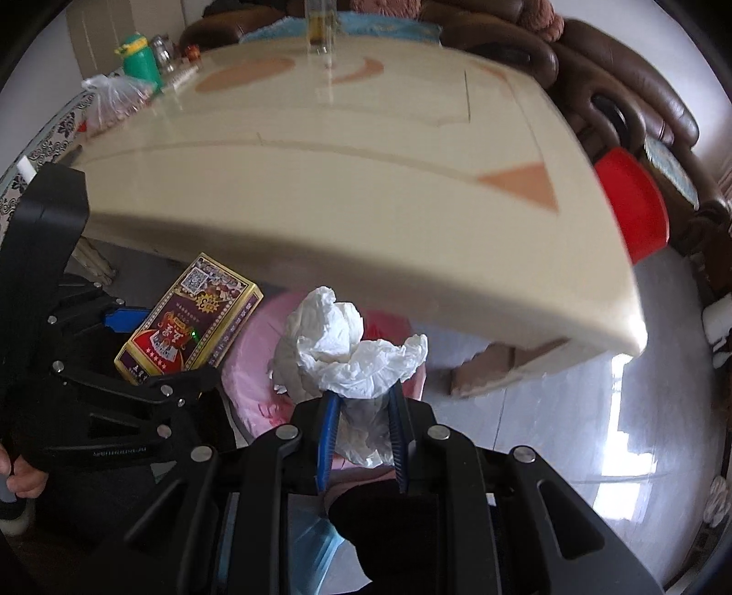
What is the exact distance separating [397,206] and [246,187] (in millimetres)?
132

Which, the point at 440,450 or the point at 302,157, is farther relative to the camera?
the point at 302,157

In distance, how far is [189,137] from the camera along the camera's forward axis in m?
0.263

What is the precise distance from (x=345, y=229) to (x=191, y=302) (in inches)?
4.73

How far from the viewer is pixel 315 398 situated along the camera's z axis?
0.321 ft

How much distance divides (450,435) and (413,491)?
0.78 inches

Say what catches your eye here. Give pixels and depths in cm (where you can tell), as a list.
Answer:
- pink bin liner (256, 366): 39.9 cm
- cream table (411, 238): 19.8 cm
- clear plastic bag (114, 98)
- glass jar (320, 27)
- brown sofa (613, 100)
- crumpled white tissue (347, 352): 10.7 cm

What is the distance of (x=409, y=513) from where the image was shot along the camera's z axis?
0.925 ft

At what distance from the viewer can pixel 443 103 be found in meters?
0.304

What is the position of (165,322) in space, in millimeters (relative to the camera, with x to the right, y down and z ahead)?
(-133, 9, 155)

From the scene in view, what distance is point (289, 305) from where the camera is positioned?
40.8 centimetres

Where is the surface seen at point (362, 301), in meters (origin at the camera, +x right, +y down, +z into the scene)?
(-0.001, -0.007, 0.247)

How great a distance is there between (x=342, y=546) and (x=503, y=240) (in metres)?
0.633

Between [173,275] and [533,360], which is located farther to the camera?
[173,275]

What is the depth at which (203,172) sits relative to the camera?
22.9 cm

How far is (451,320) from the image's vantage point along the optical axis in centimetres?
23.7

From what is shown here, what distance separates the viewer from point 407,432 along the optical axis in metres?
0.076

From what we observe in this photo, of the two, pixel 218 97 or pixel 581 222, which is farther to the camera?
pixel 218 97
